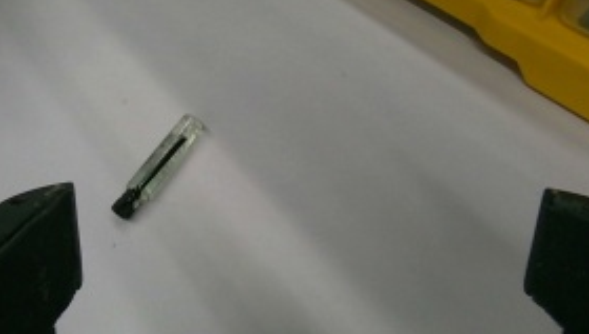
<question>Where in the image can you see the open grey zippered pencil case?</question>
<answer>I don't see the open grey zippered pencil case anywhere in the frame.</answer>
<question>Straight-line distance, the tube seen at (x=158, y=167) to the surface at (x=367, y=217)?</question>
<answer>8.7 cm</answer>
